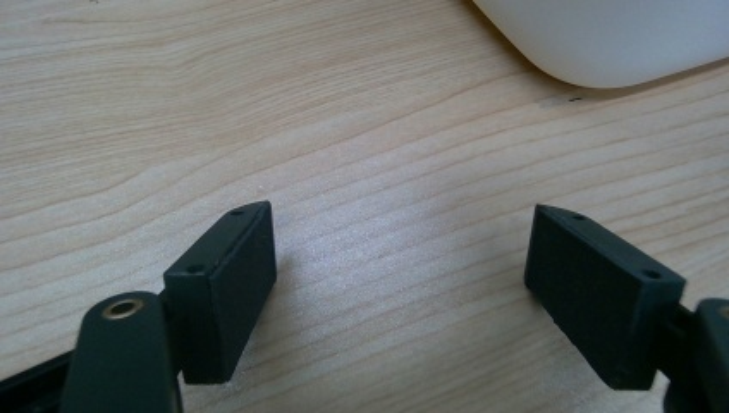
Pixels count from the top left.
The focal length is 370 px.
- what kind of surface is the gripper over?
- light wood-grain surface
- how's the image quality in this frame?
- It's a bit soft and grainy, with a mild glare patch near the middle.
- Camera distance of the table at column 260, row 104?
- 0.139 m
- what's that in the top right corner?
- smooth white object with a rounded corner, only partly in view
